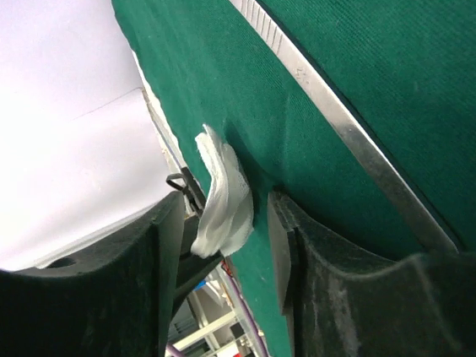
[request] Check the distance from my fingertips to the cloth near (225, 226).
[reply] 1.7 centimetres
